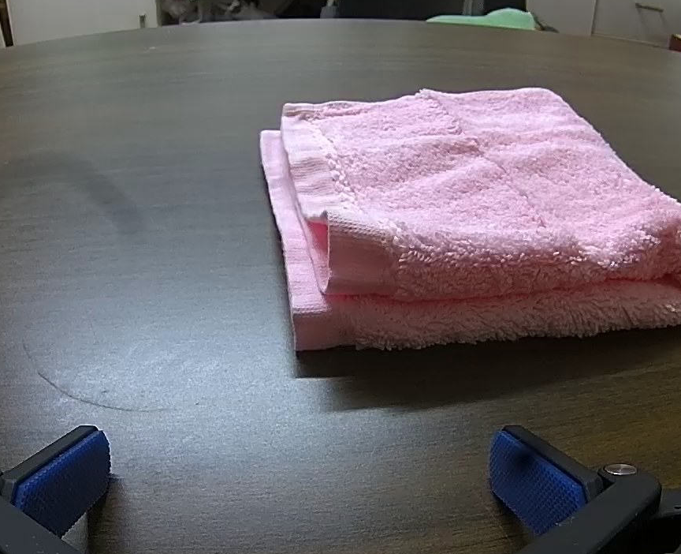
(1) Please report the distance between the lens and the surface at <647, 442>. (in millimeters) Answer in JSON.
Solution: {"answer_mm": 156}
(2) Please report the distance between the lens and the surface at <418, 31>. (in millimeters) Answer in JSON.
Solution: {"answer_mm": 533}
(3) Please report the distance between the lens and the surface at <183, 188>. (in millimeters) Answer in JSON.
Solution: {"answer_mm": 264}
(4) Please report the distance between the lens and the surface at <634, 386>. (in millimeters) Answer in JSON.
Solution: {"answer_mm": 174}
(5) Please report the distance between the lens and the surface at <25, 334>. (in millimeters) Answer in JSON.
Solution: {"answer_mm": 181}
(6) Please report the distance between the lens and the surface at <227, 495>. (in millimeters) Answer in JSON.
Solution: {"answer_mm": 139}
